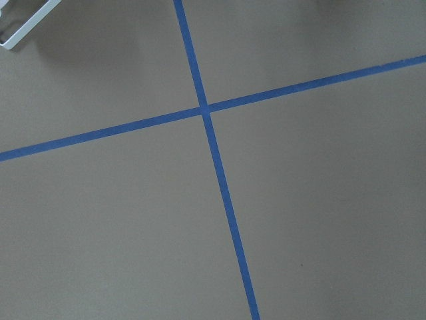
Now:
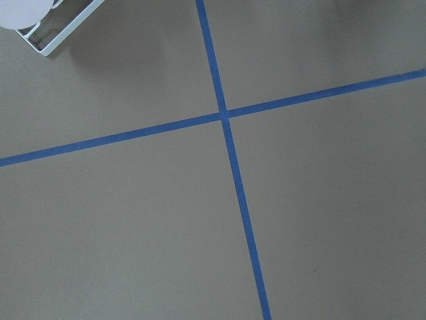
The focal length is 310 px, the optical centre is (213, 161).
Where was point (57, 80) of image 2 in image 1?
[23, 75]
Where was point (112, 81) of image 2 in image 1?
[83, 75]
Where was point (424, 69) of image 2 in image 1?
[402, 60]
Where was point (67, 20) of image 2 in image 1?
[32, 10]
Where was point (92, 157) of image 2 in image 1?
[65, 157]
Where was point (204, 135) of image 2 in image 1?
[184, 131]
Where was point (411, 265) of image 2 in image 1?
[395, 255]
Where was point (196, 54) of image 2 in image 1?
[173, 46]
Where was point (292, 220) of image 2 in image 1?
[277, 215]
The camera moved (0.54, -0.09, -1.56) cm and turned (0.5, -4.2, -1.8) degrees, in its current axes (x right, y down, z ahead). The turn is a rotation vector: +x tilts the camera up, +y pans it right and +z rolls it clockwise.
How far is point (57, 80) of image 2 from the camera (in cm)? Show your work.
Match in image 1: (23, 75)
Lens distortion: small
With the camera's turn undone = (23, 75) rotated by (-0.5, 4.2, 1.8) degrees = (56, 76)
Shift in y = 76 − 80 = -4 px, too small to triangulate
Depth ≈ 39.6 cm
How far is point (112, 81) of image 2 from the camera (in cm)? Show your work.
Match in image 1: (83, 75)
Lens distortion: small
With the camera's turn undone = (83, 75) rotated by (-0.5, 4.2, 1.8) degrees = (112, 77)
Shift in y = 77 − 81 = -4 px, too small to triangulate
Depth ≈ 39.7 cm
